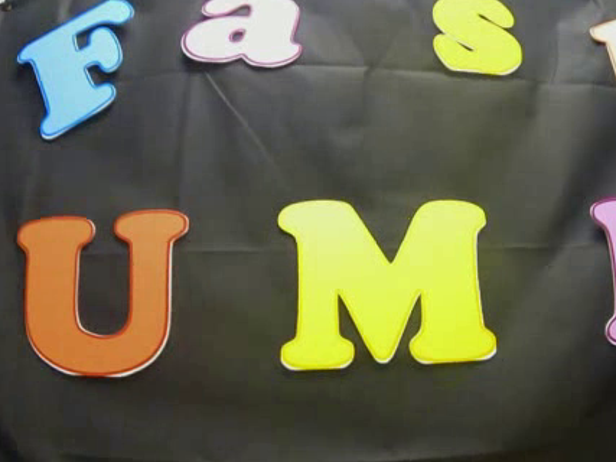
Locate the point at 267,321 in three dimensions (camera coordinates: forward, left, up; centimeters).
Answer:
(66.3, 6.0, -14.9)

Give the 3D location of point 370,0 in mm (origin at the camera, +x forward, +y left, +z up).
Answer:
(831, -115, 543)

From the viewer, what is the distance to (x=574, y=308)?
646mm

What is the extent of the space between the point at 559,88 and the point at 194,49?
0.69m

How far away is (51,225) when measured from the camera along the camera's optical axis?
69.6 cm

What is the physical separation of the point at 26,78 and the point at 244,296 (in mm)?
695

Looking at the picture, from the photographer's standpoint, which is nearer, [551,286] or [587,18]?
[551,286]

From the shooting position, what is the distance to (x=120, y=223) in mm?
703

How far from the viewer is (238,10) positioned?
0.82 m

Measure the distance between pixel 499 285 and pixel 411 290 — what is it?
14.6 cm

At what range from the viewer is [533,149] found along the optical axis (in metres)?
0.74

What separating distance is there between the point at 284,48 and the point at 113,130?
345mm

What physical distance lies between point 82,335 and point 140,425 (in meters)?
0.18

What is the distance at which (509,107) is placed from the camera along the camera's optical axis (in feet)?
2.52

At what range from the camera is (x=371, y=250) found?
697mm

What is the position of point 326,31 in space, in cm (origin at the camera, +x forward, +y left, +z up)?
(80.9, -2.9, 43.9)

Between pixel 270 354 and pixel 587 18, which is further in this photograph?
pixel 587 18

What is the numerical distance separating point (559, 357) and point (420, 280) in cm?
26.7

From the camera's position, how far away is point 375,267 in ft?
2.26

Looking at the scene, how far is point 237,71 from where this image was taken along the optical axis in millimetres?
778
